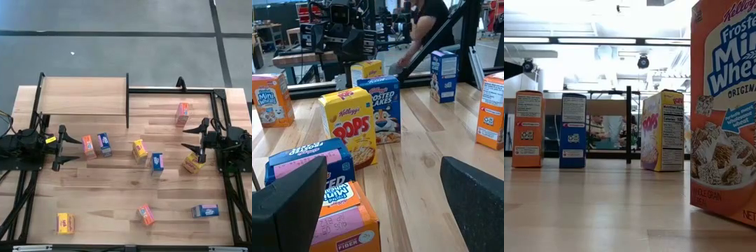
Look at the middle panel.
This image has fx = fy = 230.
**Question:** left/right + up/down from the gripper axis to the orange box @ (340, 217)
**Answer:** 0.028m to the left and 0.057m down

**Question:** How much more forward travel do the fingers need to be level with the orange box @ (340, 217)?
**Answer:** 0.031m

